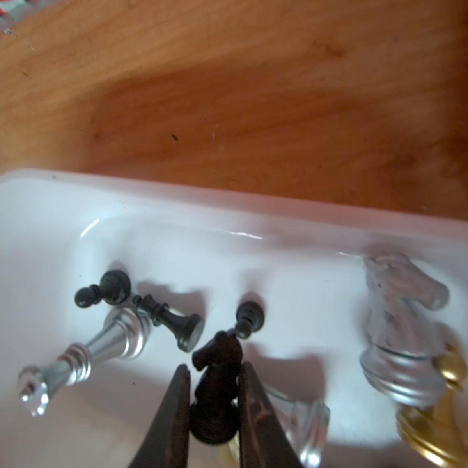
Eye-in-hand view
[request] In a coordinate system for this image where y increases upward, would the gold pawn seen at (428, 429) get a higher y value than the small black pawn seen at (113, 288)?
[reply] no
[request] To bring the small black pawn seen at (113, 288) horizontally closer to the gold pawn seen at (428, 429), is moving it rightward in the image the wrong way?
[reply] no
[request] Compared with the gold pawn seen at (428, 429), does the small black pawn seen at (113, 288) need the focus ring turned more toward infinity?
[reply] yes
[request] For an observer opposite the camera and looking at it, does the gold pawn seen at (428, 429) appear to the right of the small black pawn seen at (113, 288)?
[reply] no
